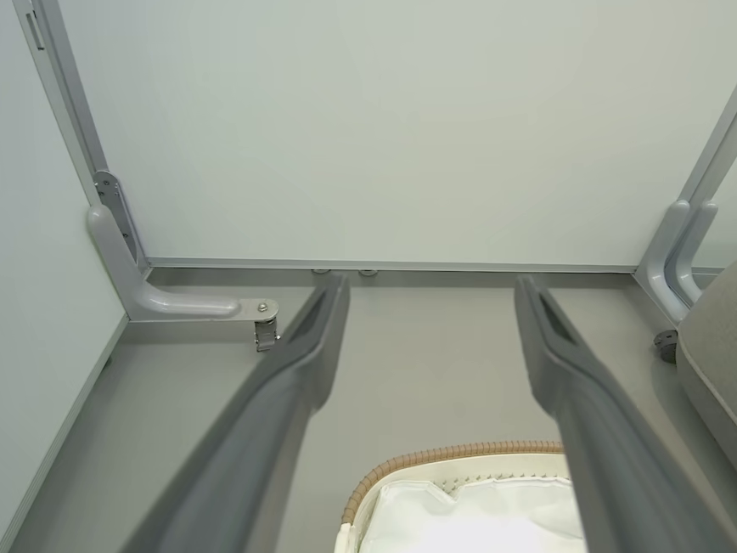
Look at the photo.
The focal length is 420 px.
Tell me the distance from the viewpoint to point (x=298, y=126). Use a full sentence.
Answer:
Point (x=298, y=126) appears at a camera distance of 60.7 cm.
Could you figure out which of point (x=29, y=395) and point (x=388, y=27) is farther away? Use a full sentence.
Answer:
In this photo, of point (x=29, y=395) and point (x=388, y=27), the more distant one is point (x=388, y=27).
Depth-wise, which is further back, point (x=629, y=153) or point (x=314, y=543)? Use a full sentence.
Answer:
Ranking point (x=629, y=153) and point (x=314, y=543) by depth, the farther comes out as point (x=629, y=153).
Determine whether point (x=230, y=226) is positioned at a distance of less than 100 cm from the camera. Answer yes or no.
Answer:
yes
